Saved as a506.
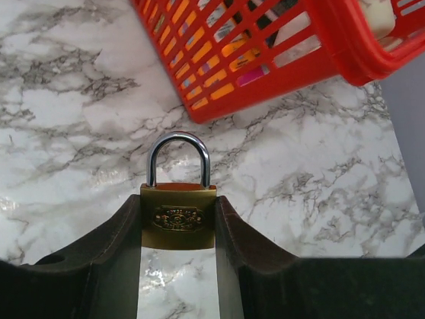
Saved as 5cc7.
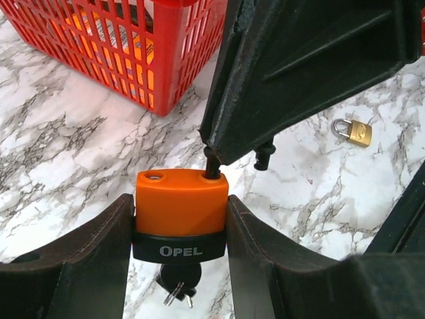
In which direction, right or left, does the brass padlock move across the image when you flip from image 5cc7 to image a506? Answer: left
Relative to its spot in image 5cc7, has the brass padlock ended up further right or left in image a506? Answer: left
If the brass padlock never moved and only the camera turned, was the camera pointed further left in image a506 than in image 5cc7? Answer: no
